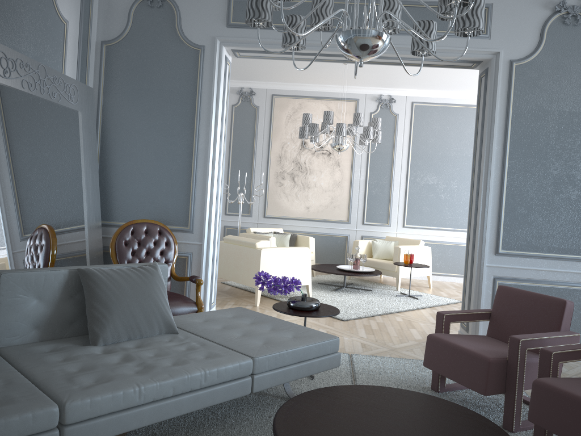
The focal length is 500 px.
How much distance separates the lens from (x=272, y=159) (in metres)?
7.50

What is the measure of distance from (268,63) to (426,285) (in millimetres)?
3614

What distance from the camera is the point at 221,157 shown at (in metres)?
4.05

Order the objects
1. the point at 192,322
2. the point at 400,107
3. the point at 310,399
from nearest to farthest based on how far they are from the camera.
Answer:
the point at 310,399, the point at 192,322, the point at 400,107

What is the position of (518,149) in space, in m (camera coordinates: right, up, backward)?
(1.68, 0.44, -3.71)

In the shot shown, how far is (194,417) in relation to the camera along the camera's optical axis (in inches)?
92.2

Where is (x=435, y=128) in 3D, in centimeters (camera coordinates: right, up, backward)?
(211, 117, -732)

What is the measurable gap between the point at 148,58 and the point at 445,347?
9.75 ft

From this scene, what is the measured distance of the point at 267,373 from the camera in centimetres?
220

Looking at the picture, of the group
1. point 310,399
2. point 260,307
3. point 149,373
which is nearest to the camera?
point 149,373

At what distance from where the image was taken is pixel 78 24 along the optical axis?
364cm

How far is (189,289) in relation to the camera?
154 inches

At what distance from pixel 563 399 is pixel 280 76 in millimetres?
5772

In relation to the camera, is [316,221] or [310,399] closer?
[310,399]

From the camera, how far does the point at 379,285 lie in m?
6.53

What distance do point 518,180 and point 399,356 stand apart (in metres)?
1.56

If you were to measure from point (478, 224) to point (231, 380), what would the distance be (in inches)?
96.2

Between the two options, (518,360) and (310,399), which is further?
(518,360)

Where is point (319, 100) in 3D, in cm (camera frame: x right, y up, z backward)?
(42, 161, -743)

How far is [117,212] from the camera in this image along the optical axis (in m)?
3.94

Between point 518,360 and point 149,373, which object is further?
point 518,360

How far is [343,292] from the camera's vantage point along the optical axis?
5858 mm

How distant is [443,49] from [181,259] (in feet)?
8.32
